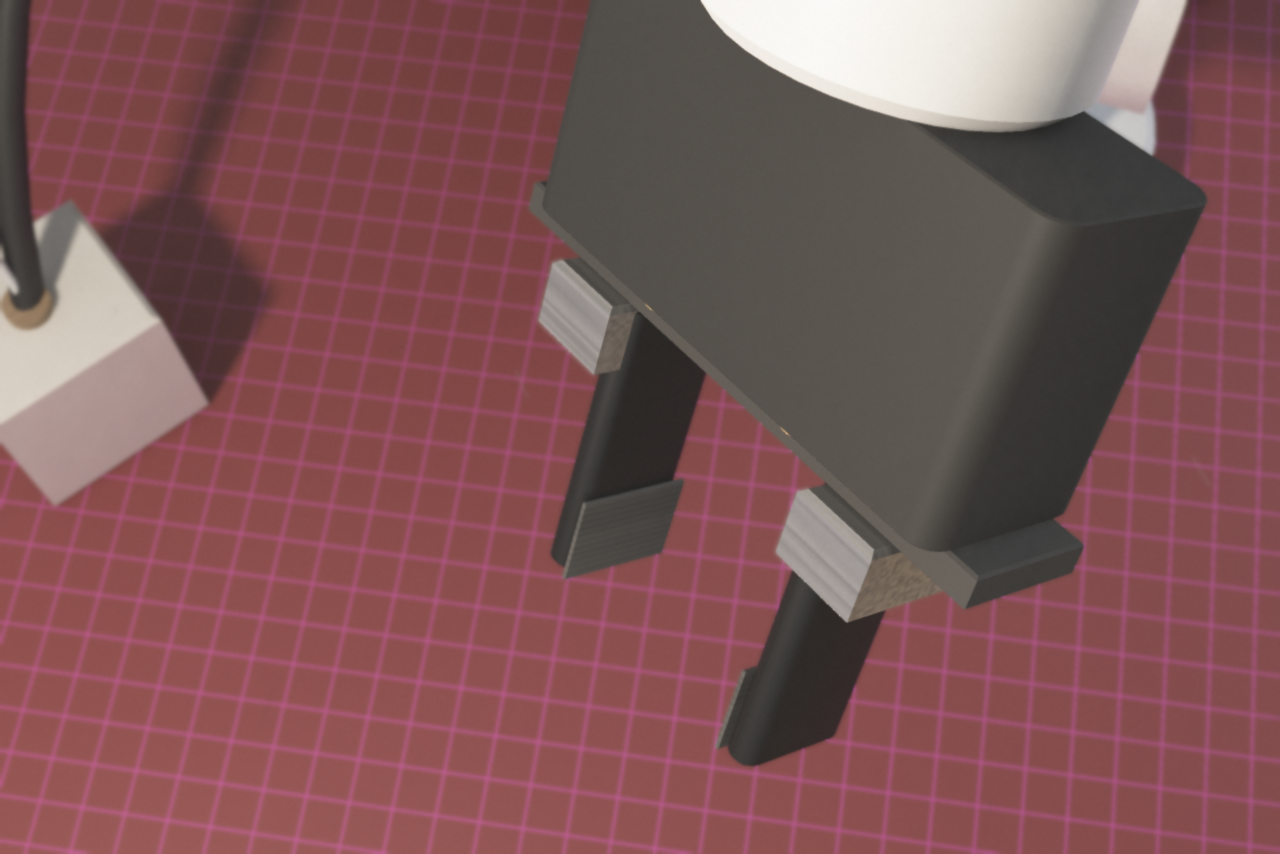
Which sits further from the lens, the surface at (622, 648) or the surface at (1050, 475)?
The surface at (622, 648).
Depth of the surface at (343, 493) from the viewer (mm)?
694 mm.
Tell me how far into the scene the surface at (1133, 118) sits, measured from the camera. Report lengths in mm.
709 mm.
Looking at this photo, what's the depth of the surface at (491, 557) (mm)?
682 mm.
